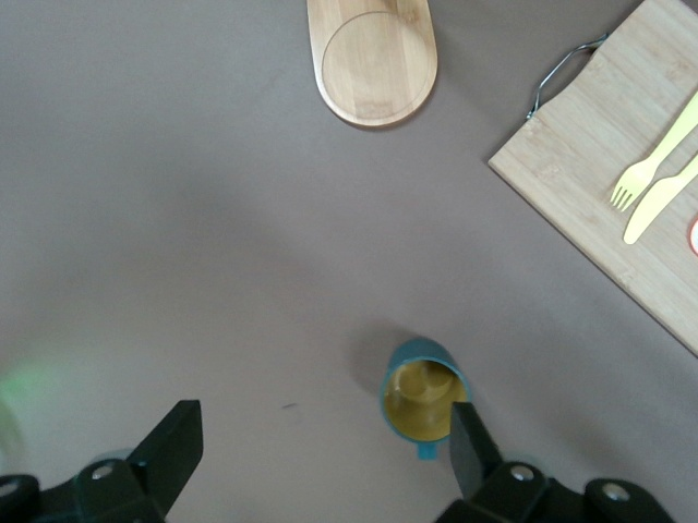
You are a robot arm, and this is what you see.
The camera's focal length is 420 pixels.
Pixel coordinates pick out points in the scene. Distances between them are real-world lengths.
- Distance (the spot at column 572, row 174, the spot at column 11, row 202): 68.3cm
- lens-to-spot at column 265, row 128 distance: 50.0cm
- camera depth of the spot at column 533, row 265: 46.3cm
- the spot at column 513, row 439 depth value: 46.8cm
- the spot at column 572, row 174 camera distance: 44.0cm
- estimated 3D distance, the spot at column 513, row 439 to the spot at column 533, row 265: 19.5cm
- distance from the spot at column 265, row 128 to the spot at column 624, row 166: 39.4cm
